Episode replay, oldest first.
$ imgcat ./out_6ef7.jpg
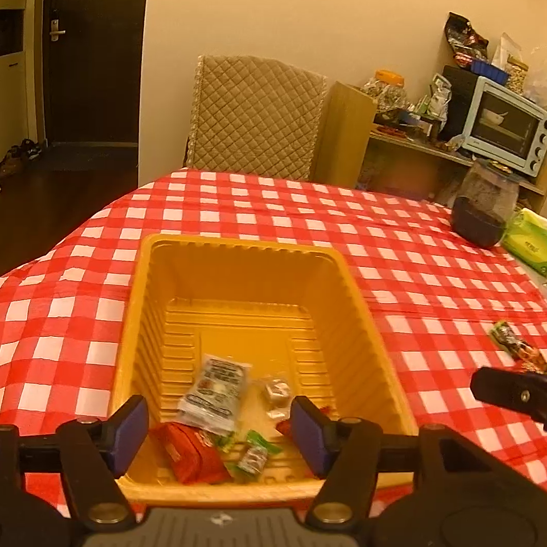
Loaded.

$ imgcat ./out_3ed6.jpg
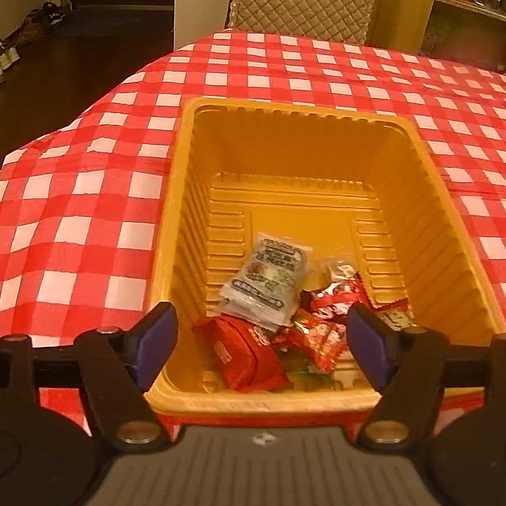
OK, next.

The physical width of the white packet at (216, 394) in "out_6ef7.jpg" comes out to 0.041 metres.
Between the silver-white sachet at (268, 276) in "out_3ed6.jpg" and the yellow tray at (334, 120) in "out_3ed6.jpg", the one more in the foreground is the silver-white sachet.
